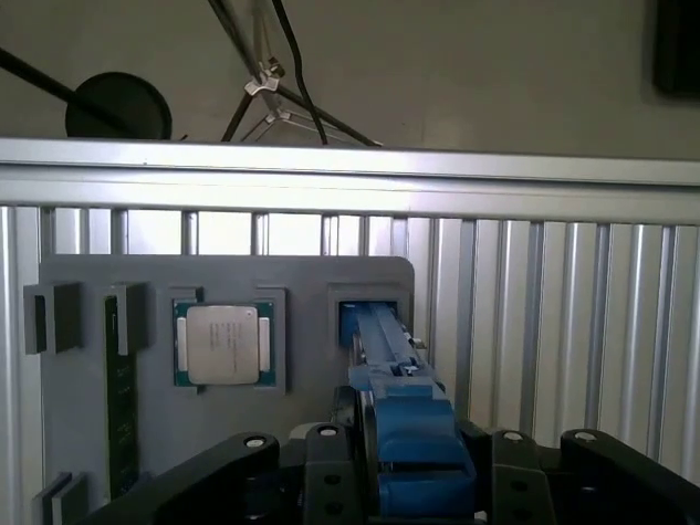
The distance from the camera to the surface at (640,387) is 10.3in.
The distance from the camera to the surface at (49,41) is 40.1in.
The distance from the camera to the CPU chip at (223,346) is 9.3in.
